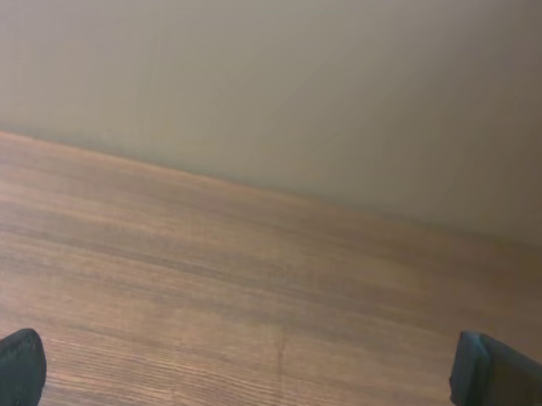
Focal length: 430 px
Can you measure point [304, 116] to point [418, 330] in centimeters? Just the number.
31.7
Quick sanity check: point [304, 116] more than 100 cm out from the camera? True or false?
false
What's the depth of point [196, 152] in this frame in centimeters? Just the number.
62.1
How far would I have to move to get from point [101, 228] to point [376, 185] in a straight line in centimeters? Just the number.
39.6
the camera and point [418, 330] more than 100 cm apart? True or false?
false
